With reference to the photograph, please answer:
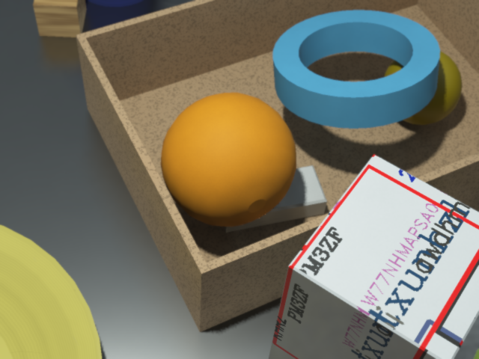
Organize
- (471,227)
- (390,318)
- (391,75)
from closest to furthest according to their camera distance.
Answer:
(390,318), (471,227), (391,75)

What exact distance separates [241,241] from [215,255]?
0.020 m

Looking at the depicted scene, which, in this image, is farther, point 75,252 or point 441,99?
point 441,99

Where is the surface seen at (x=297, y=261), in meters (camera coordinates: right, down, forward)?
(0.022, 0.030, 0.289)

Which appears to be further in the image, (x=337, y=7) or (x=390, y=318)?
(x=337, y=7)

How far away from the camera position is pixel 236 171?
1.454 ft

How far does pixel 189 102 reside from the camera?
0.589m

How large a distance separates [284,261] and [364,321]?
17.8 cm

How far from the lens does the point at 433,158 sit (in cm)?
57.0

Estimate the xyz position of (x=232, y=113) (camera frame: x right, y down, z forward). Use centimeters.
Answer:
(-0.4, -3.8, 45.1)

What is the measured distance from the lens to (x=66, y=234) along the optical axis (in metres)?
0.519

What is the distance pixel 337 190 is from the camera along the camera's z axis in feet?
1.800

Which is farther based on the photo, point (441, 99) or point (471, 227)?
point (441, 99)

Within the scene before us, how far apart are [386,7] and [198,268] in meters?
0.330

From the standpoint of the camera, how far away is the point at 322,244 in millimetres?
294

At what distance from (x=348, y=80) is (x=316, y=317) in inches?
13.37

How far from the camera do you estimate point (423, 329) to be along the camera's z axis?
0.276 m

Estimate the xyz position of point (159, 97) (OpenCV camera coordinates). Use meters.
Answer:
(-0.060, -0.062, 0.590)

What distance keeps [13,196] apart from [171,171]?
0.454ft

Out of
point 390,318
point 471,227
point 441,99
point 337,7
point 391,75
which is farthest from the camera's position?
point 337,7

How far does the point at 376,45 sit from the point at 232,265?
0.216 meters

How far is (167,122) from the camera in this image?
57.6cm

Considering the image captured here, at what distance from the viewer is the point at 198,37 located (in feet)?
1.879
